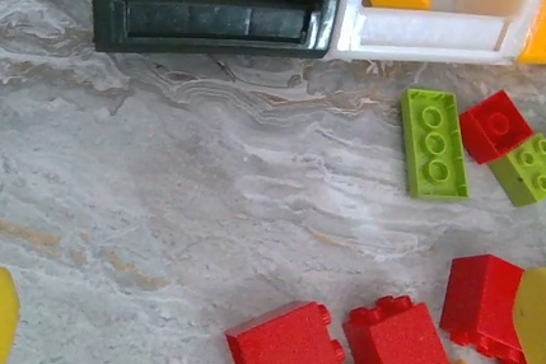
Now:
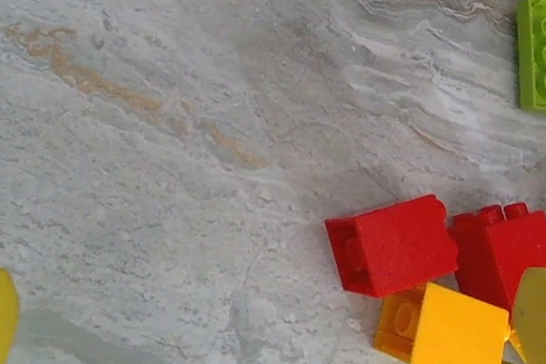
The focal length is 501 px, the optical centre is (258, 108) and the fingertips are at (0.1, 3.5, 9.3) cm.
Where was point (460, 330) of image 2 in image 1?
out of view
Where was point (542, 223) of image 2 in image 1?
[424, 315]
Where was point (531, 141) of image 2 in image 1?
[425, 226]
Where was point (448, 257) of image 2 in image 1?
[332, 363]
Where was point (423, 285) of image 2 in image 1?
out of view
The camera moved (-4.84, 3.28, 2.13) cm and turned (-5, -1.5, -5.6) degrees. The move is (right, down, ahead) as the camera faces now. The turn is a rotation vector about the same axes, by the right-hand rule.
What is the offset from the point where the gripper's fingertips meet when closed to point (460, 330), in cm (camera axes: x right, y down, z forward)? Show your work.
In image 1: out of view, so can't triangulate
Depth ≈ 19.2 cm
Right of the camera = (x - centre x) · depth / focal length = (460 - 258) · 19.2 / 501 = 7.7 cm
Down from the camera = (y - centre y) · depth / focal length = (330 - 108) · 19.2 / 501 = 8.5 cm
Offset = (right, down, depth) - fingertips = (7.7, 8.5, 19.2) - (0.1, 3.5, 9.3) = (7.6, 5.0, 9.9) cm
Is that point where the fingertips would close? no
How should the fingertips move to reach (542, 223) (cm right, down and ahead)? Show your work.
In image 1: (424, 315)
Lens distortion: small
Corrected for the turn = (424, 315) rotated by (5, 1.5, 5.6) degrees = (414, 282)
Parallax in x = 414 - 542 = -128 px
Pixels from centre = 414 - 258 = 156 px
Depth = (focal length · move right - pixels from centre · move ahead) / parallax = (501 · (-4.84) - 156 · 2.13) / (-128) = (-2424.84 - 332.28) / (-128) = -2757.12 / (-128) = 21.5 cm
Right of the camera ≈ 12.4 cm
Down from the camera ≈ 5.0 cm
Offset = (right, down, depth) - fingertips = (12.4, 5.0, 21.5) - (0.1, 3.5, 9.3) = (12.3, 1.5, 12.2) cm
Is that point where the fingertips would close? no
